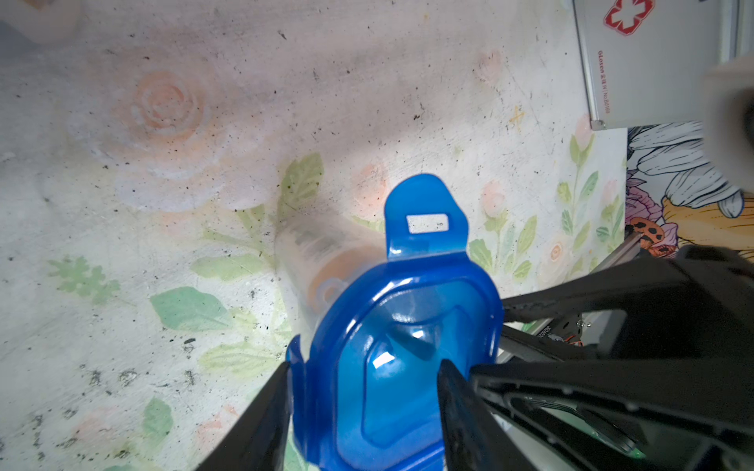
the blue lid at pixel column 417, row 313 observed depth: 10 centimetres
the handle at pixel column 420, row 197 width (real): 3 centimetres
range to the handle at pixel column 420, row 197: 9 centimetres
